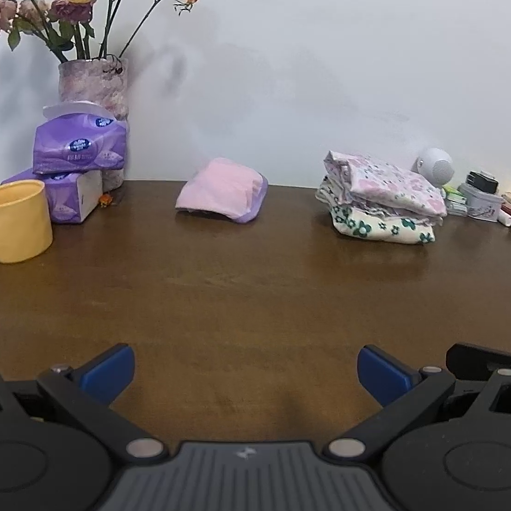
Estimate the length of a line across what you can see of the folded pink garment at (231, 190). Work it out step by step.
Actual size ≈ 12.4 cm
Edges: (186, 181), (265, 197)
Apparent size = √((265 - 186)² + (197 - 181)²) = 81 px
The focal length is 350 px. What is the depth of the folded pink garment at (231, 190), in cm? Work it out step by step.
Depth = focal length × actual size / apparent size = 350 × 12.4 / 81 = 53.6 cm
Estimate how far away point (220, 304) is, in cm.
32.4
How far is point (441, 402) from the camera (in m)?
0.08
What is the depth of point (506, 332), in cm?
30.7
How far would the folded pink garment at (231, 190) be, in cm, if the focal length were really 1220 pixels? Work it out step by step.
Depth = focal length × actual size / apparent size = 1220 × 12.4 / 81 = 186.8 cm
